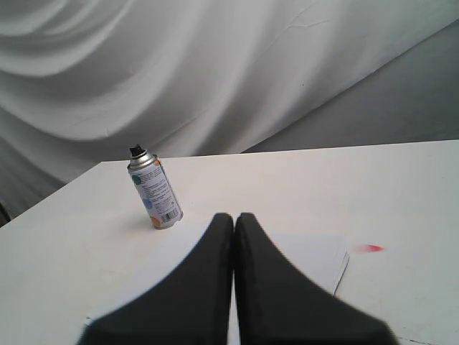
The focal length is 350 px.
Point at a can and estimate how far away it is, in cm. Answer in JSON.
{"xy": [145, 169], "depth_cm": 62.4}
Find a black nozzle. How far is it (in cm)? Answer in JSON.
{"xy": [136, 151], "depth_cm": 63.4}
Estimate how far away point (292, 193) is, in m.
0.624
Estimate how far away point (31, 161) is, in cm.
174.3
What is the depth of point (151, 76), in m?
1.179
